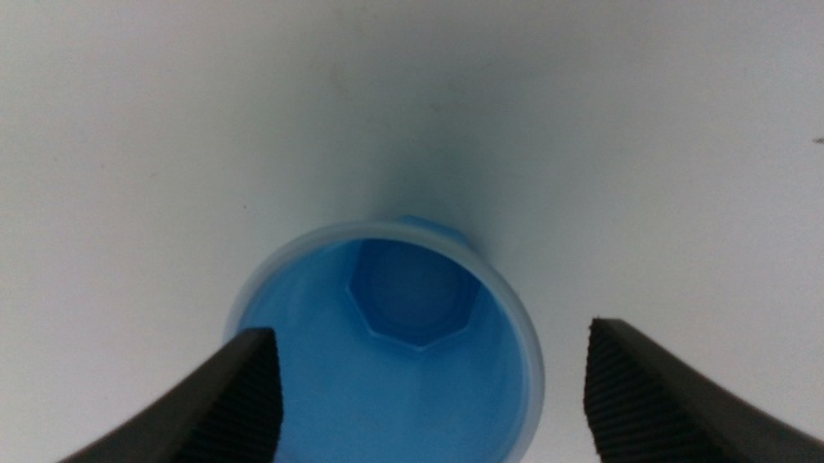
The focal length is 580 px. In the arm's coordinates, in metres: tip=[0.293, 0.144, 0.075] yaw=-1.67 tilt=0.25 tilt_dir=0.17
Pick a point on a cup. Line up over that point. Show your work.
Cup: pixel (385, 346)
Going straight down, the gripper lands at: (444, 308)
Offset right in the image ≈ -0.019 m
Offset up in the image ≈ -0.013 m
Image right, in the arm's axes = (cos(yaw), sin(yaw)) = (cos(-1.67), sin(-1.67)) = (-0.099, -0.995)
Image up, in the arm's axes = (-sin(yaw), cos(yaw)) = (0.995, -0.099)
Move = offset right · image right + offset up · image up = -0.019 · (-0.099, -0.995) + (-0.013) · (0.995, -0.099) = (-0.011, 0.020) m
New position = tip + move = (0.293, 0.144) + (-0.011, 0.020) = (0.282, 0.164) m
Length of the move = √((-0.011)² + 0.020²) = 0.023 m
Lined up before moving (within 0.02 m)? 0.023 ≥ 0.02, so no
